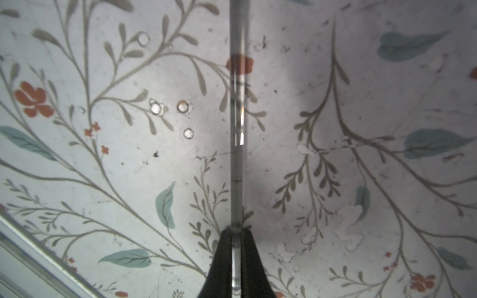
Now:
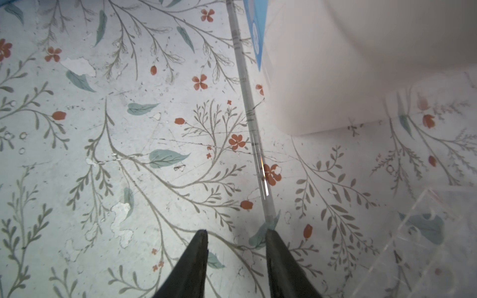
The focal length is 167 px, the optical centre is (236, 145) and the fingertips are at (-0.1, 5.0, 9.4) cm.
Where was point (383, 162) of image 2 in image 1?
out of view
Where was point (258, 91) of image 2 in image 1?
out of view
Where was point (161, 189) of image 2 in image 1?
[415, 188]
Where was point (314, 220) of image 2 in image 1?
out of view
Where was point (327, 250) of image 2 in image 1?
out of view
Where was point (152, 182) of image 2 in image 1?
[402, 179]
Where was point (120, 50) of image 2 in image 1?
out of view
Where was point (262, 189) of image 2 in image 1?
out of view
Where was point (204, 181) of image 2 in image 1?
out of view
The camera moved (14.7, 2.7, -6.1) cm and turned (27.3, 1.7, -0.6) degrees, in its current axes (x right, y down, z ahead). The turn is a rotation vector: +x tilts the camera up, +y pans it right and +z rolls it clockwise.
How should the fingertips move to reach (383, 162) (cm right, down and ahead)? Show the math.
In image 1: out of view, so can't triangulate
Depth ≈ 13.4 cm
Right of the camera = (x - centre x) · depth / focal length = (383 - 236) · 13.4 / 167 = 11.8 cm
Down from the camera = (y - centre y) · depth / focal length = (162 - 145) · 13.4 / 167 = 1.4 cm
Offset = (right, down, depth) - fingertips = (11.8, 1.4, 13.4) - (-0.1, 5.0, 9.4) = (11.9, -3.6, 4.0) cm
Between the fingers? no
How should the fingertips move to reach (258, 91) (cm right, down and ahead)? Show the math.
In image 1: out of view, so can't triangulate
Depth ≈ 14.3 cm
Right of the camera ≈ 1.8 cm
Down from the camera ≈ -4.3 cm
Offset = (right, down, depth) - fingertips = (1.8, -4.3, 14.3) - (-0.1, 5.0, 9.4) = (1.9, -9.3, 4.9) cm
Between the fingers? no
